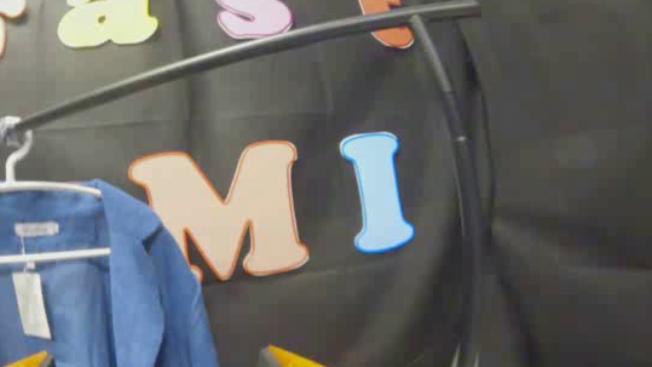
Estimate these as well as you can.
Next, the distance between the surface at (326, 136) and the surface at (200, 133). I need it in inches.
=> 10.9in
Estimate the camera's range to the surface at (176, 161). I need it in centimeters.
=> 68.4cm
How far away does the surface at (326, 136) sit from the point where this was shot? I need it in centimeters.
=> 85.4cm
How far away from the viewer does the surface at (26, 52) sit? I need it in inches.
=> 24.1in
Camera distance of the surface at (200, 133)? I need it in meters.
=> 0.736m
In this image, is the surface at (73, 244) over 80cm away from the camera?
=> no
